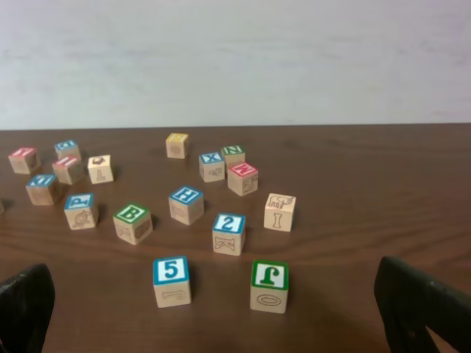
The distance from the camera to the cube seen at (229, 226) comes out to 32.0 cm.
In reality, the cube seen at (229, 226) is 3.3 cm wide.
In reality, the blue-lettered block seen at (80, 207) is 3.5 cm wide.
